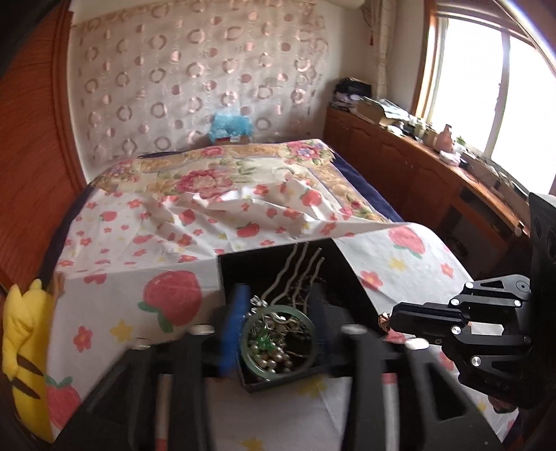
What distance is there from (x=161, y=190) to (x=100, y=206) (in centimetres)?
29.7

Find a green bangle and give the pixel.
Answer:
(278, 342)

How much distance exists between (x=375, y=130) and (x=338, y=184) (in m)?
0.83

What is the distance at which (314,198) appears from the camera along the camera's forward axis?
0.72 metres

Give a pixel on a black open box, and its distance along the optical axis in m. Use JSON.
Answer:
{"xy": [351, 278], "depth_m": 0.203}

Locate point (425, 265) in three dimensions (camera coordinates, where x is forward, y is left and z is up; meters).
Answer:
(0.293, -0.247, -0.049)

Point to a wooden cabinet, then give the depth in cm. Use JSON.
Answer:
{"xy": [434, 180], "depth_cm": 103.9}

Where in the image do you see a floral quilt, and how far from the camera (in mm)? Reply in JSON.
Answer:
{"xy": [222, 173], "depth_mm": 1001}

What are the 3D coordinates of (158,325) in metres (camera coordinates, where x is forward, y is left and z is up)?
(0.193, 0.130, -0.098)

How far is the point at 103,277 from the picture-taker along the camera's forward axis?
221 mm

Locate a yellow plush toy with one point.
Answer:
(24, 350)

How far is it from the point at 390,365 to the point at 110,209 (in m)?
0.96

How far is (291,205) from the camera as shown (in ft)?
2.58

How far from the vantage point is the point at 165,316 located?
0.663ft

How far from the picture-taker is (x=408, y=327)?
11.4cm

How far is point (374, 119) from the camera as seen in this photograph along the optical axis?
139.7 cm

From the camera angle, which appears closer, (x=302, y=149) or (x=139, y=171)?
(x=139, y=171)

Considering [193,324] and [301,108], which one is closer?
[193,324]

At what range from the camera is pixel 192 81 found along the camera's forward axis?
1.32 m

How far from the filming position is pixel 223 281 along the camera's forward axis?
0.20 metres

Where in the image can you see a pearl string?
[275,363]

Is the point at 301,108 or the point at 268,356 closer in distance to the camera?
the point at 268,356

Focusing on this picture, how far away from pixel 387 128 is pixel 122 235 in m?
1.75
